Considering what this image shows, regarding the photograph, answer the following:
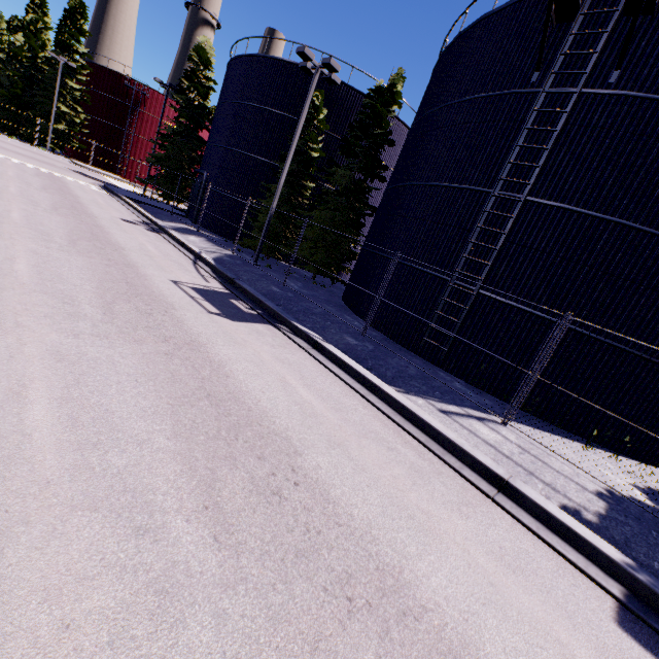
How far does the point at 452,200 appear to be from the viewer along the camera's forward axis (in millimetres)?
11852

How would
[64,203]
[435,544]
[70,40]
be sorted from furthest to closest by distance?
[70,40] > [64,203] > [435,544]

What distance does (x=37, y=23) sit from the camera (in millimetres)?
39125

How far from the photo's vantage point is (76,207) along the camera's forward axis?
14625 millimetres

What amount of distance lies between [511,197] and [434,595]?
10.7 metres

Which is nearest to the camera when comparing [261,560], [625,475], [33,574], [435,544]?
[33,574]

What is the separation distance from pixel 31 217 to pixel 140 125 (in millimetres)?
44580

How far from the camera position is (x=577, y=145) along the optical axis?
9531 millimetres

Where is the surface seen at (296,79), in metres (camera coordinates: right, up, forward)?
(-2.18, 16.28, 21.48)

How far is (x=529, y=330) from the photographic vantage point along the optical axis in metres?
10.2

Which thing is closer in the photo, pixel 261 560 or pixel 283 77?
pixel 261 560

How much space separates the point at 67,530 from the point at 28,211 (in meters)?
12.7

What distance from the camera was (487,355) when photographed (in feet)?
35.5

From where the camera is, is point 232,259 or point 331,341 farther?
point 232,259

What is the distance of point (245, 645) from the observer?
90.0 inches

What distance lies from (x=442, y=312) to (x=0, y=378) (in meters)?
11.2

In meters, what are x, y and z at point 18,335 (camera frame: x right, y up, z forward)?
(-4.30, -0.08, 4.55)

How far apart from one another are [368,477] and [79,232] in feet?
39.5

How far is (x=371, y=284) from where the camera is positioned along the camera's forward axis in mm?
14734

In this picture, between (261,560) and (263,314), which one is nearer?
(261,560)

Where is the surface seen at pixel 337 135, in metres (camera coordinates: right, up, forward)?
(0.52, 13.13, 22.28)

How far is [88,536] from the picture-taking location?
2541mm

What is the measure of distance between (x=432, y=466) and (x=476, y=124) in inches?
464
